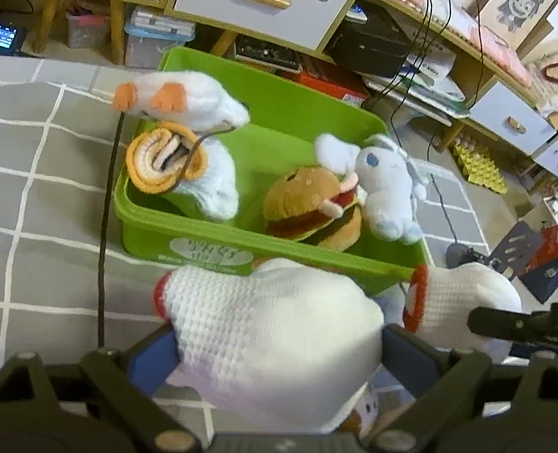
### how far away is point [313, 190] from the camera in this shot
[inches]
about 11.1 inches

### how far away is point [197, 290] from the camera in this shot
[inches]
about 5.6 inches

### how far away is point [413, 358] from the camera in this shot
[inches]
about 4.4 inches

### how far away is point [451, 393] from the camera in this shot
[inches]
about 2.8 inches

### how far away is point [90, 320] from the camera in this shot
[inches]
about 8.8 inches

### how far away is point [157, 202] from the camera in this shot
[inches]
about 10.5 inches

